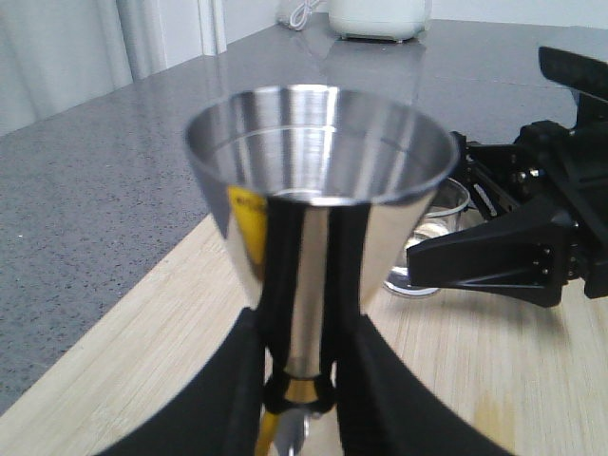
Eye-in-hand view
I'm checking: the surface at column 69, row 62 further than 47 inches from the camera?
No.
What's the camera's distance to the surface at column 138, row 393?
8.7 inches.
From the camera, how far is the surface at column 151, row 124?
22.5 inches.
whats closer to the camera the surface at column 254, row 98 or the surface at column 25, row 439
The surface at column 254, row 98.
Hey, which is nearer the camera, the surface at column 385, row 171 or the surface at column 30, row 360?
The surface at column 385, row 171.
